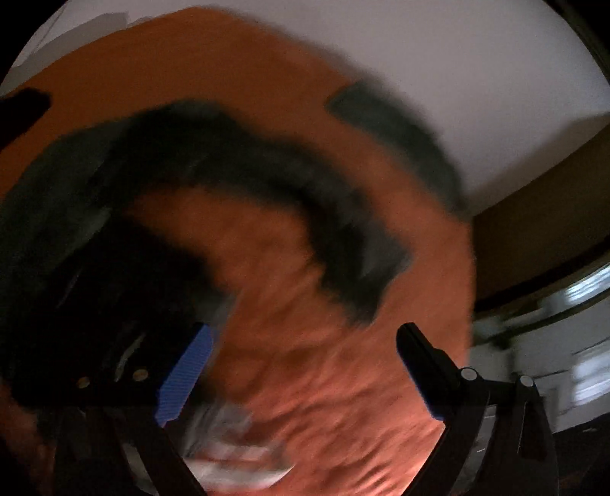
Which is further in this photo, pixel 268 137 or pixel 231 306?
pixel 268 137

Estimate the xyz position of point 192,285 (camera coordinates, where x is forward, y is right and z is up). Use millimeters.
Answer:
(221, -114, -30)

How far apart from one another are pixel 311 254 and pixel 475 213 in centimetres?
130.1

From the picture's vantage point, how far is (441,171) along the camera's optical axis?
0.564m

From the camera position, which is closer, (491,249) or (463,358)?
(463,358)

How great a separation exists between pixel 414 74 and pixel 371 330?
3.398 ft

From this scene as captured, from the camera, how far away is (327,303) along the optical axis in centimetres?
29.0

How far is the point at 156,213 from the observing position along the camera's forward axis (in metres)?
0.227

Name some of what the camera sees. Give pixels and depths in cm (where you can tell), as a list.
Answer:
- orange cover [305,343]: 25.6 cm
- whitish cloth [229,450]
- dark sleeve [290,191]: 32.5 cm

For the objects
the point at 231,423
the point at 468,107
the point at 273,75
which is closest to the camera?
the point at 231,423

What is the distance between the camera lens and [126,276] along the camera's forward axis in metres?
0.188

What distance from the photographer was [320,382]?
0.807 feet

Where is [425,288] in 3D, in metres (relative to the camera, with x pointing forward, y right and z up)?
(0.396, 0.229, -0.059)

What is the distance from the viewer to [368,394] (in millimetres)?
268

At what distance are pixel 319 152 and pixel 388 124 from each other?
288 mm

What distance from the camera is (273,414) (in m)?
0.208

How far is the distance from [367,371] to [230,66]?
25.59 inches

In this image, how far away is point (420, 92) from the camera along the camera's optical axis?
752mm
